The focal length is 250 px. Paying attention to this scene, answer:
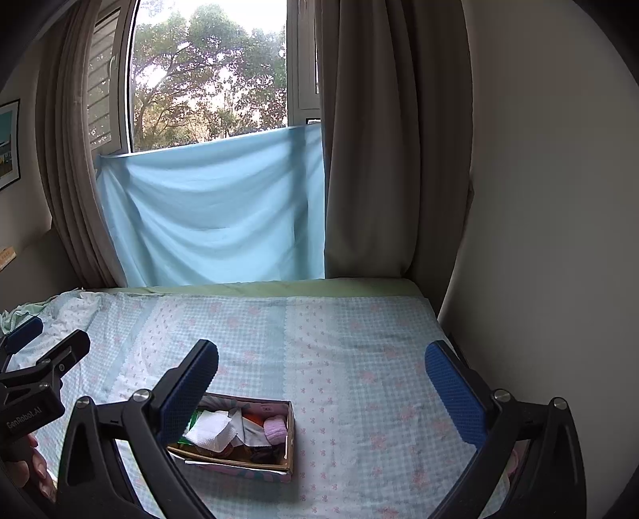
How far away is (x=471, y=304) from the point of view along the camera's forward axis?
83.0 cm

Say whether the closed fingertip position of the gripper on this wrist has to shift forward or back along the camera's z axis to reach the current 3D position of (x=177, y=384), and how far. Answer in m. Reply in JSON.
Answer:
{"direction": "back", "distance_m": 0.052}

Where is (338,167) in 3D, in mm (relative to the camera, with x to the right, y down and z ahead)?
(64, -367, 795)

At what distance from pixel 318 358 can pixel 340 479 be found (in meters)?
0.368

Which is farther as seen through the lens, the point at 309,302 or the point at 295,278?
the point at 295,278

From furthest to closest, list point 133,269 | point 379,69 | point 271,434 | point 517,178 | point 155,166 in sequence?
point 133,269, point 155,166, point 379,69, point 517,178, point 271,434

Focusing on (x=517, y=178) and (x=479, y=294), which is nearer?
(x=517, y=178)

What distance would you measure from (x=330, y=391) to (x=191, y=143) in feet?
3.793

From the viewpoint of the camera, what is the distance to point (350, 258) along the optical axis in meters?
1.007

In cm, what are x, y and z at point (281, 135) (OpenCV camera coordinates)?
(-16.6, -58.3, 92.0)

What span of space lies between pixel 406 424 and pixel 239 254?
3.429 ft

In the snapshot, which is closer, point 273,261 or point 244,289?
point 244,289

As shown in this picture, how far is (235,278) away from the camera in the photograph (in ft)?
4.162

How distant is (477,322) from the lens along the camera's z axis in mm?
785

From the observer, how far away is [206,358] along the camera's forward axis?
0.331 ft

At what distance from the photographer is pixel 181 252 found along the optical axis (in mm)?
1166

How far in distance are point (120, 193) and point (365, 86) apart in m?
1.283

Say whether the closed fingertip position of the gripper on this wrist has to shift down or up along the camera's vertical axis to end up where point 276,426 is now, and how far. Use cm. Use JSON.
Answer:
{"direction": "down", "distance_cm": 31.4}

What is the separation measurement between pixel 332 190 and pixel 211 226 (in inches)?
24.91

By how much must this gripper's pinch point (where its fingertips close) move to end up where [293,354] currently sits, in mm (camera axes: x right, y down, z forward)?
(-82, 211, 589)

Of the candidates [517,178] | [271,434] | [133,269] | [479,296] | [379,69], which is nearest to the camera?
[271,434]

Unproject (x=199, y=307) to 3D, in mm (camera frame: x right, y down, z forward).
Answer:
(-481, 137, 892)

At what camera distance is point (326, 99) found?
26.79 inches

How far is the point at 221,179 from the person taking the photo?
99.3 centimetres

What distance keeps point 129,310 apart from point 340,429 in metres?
1.004

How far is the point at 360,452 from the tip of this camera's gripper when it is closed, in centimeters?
51.6

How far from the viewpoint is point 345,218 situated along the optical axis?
35.66 inches
